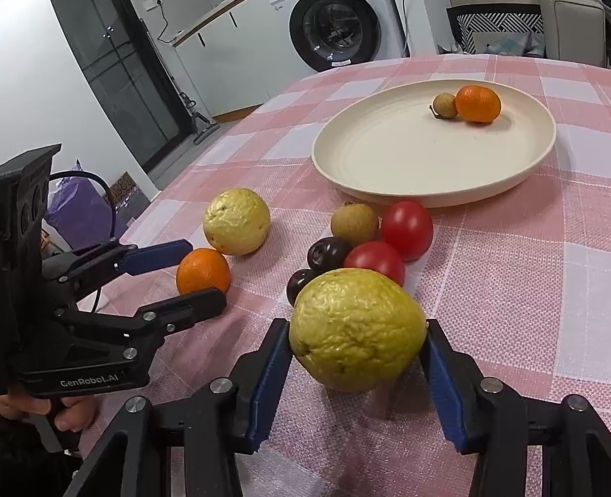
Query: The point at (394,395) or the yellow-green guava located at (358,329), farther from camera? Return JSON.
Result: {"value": "point at (394,395)"}
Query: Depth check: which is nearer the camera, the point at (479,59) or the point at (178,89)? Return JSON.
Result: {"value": "point at (479,59)"}
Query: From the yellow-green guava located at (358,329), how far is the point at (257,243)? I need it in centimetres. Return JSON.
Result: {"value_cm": 12.8}
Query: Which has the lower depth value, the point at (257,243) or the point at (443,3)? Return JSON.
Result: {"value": "point at (257,243)"}
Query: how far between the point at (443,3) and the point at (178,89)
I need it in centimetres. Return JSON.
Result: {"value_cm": 200.4}
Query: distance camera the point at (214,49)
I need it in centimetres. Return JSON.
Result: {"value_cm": 174.3}
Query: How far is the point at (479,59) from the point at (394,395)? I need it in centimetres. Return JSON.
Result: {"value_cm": 47.9}
